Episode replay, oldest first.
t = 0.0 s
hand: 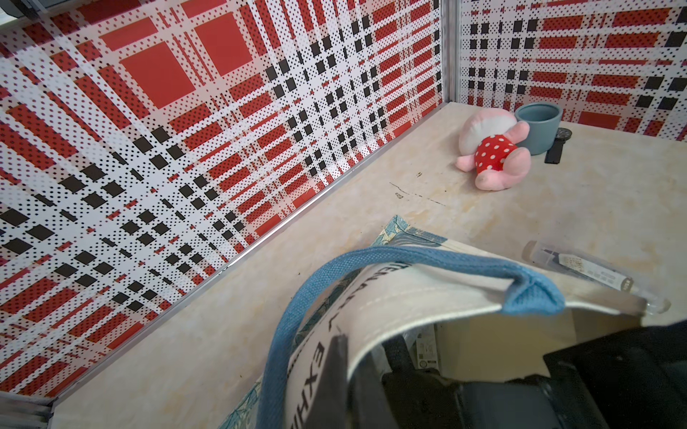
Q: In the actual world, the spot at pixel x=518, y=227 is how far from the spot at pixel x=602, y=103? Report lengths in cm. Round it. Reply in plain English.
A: 38 cm
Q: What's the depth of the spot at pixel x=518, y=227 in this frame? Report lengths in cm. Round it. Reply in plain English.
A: Its depth is about 41 cm.
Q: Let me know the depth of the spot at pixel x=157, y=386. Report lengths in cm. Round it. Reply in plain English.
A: 41 cm.
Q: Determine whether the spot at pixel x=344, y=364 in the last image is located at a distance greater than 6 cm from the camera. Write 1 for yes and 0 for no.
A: 1
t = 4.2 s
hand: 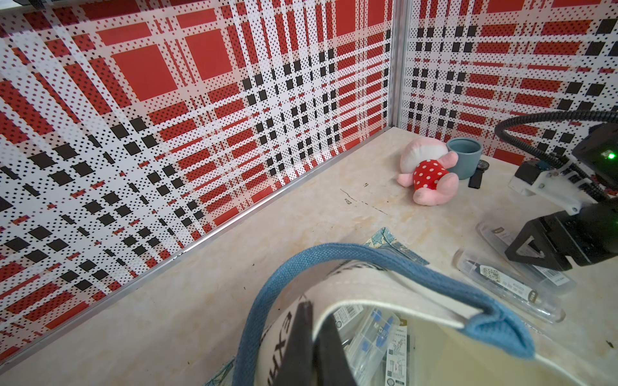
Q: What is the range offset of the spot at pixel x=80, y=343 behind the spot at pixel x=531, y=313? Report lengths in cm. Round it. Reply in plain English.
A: Estimated 9 cm.
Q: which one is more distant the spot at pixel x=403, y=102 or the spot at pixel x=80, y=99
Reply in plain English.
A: The spot at pixel x=403, y=102 is further.
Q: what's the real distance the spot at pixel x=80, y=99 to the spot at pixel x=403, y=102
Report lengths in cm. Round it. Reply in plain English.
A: I'd say 85 cm.
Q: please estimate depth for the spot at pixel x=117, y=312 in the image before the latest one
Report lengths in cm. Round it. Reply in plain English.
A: It's about 50 cm away.
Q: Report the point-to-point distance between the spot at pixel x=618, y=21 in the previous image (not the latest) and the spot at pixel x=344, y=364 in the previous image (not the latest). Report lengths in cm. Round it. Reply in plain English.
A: About 73 cm apart.
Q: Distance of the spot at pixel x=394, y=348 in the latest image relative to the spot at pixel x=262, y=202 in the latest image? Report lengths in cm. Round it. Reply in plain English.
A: Estimated: 46 cm.
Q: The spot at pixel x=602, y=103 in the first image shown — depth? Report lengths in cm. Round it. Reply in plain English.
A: Estimated at 52 cm.
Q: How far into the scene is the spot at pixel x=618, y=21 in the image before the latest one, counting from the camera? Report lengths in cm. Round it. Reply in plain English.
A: 44 cm, roughly.
